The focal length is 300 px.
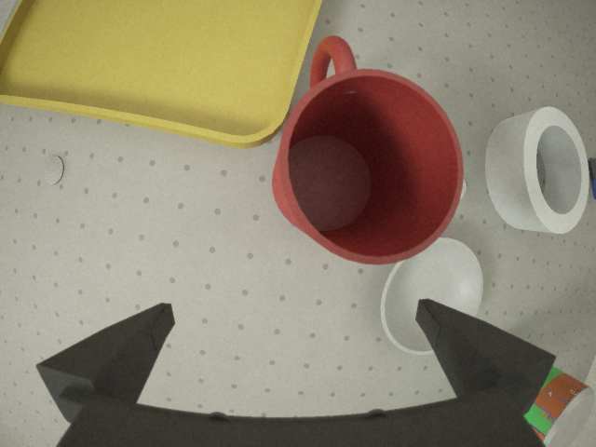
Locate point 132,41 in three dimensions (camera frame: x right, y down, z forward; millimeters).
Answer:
(-132, -145, 187)

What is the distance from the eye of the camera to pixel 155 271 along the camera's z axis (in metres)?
0.20

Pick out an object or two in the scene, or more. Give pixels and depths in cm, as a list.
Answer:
- bowl (435,280): 22.4 cm
- mug (367,162): 20.8 cm
- battery (592,174): 23.9 cm

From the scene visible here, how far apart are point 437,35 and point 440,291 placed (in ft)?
0.73

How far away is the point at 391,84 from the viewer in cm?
10.7

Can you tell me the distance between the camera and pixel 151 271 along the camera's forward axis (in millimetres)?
204

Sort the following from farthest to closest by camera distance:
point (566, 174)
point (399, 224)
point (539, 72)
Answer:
point (539, 72) → point (566, 174) → point (399, 224)

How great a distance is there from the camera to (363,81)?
108mm

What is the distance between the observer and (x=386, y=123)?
0.14 meters

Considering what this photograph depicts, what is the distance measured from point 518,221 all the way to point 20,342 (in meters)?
0.47

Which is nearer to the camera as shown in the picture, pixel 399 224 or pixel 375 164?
pixel 399 224

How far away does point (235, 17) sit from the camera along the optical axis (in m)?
0.20

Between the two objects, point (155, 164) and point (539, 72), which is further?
point (539, 72)

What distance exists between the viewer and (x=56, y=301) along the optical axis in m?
0.20

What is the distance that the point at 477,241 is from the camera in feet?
0.76

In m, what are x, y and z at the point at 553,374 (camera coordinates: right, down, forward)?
(0.198, 0.117, 0.156)

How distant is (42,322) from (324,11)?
362 mm

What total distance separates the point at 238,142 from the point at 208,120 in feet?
0.12
